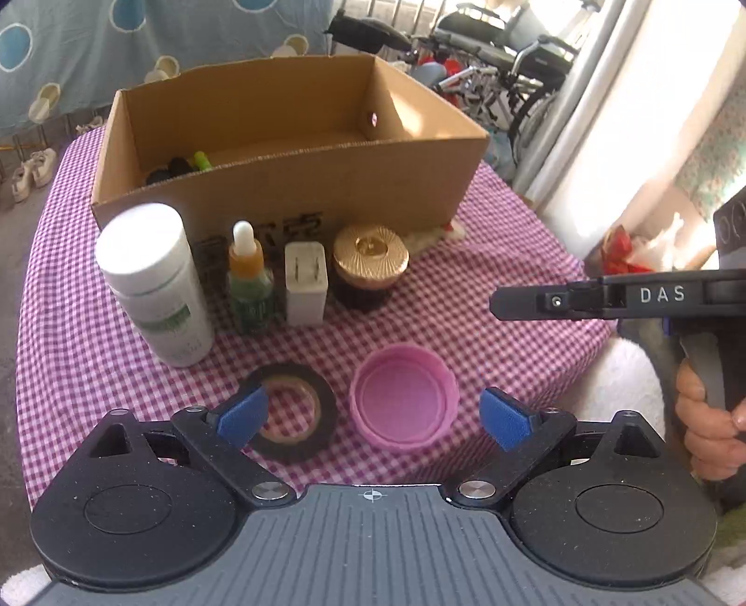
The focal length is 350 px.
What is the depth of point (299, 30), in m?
1.11
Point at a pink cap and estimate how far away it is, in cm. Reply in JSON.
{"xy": [403, 396], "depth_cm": 22.6}
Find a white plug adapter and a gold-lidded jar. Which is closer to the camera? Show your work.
White plug adapter: at (306, 282), depth ≈ 21.4 cm
Gold-lidded jar: at (370, 268), depth ≈ 23.6 cm
Compare the depths: 21.4 < 23.6
Closer to the camera: white plug adapter
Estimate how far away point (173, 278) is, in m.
0.15
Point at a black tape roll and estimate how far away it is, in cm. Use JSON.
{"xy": [293, 412], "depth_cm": 20.8}
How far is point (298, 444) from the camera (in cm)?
19.3
